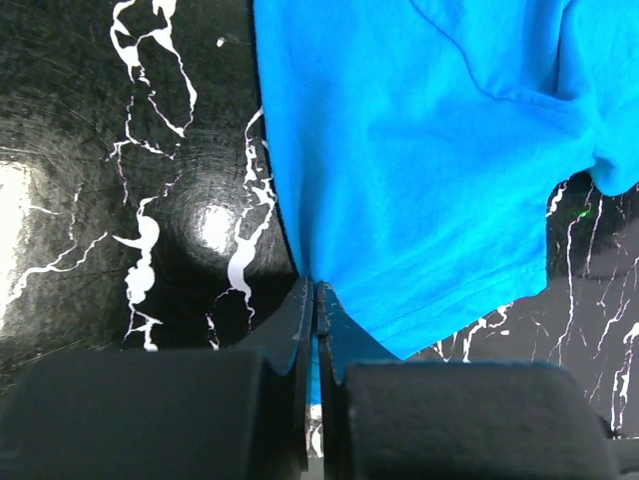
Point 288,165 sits 14.4 cm from the camera.
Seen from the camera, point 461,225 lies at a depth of 17.7 cm.
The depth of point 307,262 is 15.0 cm.
